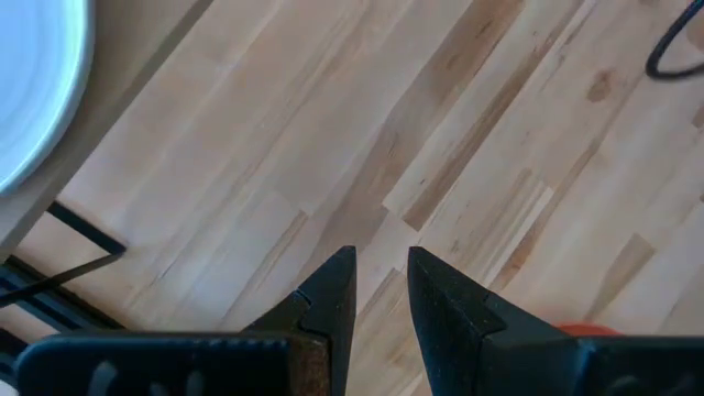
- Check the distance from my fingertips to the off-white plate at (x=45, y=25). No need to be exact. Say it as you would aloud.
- Eighteen centimetres.
